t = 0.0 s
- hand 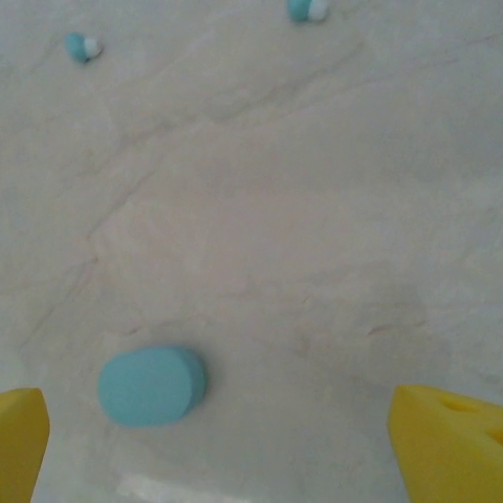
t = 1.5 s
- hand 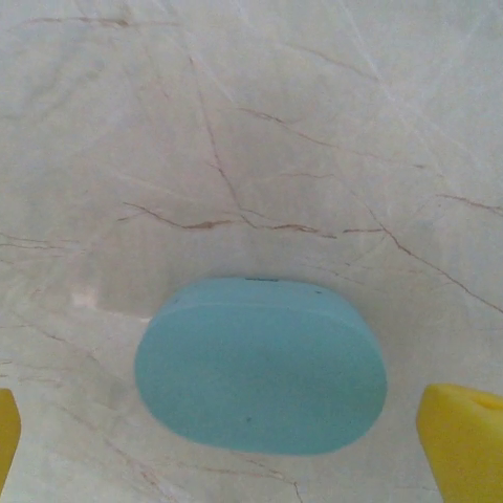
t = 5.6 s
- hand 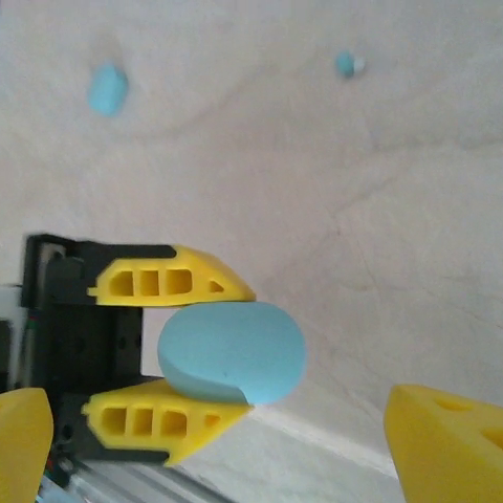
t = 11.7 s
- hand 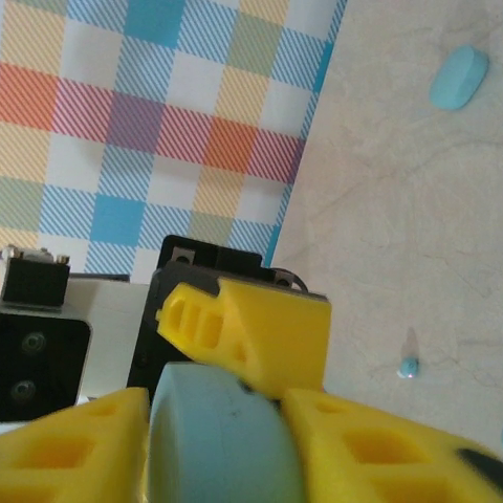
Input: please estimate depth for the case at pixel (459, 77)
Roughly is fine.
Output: Approximately 40 cm.
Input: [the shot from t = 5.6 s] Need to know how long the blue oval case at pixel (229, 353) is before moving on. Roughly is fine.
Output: Approximately 6 cm.
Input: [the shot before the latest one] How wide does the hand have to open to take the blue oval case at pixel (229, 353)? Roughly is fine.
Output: Around 4 cm across.
